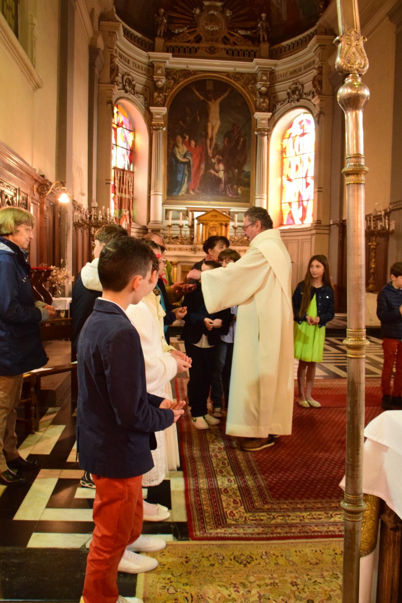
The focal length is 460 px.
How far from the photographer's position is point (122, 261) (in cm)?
168

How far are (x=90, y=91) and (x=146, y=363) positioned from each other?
40.3 ft

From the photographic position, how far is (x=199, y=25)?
50.8ft

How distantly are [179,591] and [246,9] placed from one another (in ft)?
58.0

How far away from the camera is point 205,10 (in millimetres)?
15328

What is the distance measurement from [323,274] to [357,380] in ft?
11.3

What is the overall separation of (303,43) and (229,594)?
16225mm

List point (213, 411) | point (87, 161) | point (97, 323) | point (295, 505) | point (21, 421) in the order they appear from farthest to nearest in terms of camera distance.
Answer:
1. point (87, 161)
2. point (213, 411)
3. point (21, 421)
4. point (295, 505)
5. point (97, 323)

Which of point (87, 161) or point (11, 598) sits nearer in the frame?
point (11, 598)

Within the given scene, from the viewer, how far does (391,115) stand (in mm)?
10227

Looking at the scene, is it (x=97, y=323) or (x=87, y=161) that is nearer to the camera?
(x=97, y=323)

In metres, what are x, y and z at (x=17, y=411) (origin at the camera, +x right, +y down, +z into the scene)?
(-1.72, 1.04, 4.27)

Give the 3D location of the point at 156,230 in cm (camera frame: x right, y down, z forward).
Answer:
(-149, -235, 1513)

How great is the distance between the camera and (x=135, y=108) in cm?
1512

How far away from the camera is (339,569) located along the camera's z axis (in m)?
2.08

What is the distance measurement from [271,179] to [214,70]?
4106mm

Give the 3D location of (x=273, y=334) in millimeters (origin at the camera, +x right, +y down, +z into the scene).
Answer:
(556, 255, 3500)

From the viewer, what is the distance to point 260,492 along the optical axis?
2.86m

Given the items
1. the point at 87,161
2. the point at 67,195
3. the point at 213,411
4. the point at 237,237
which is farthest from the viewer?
the point at 237,237

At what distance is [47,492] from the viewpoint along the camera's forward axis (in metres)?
2.77

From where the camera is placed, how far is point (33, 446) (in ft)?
11.5

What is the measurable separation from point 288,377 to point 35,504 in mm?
1959

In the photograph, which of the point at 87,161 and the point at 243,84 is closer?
the point at 87,161
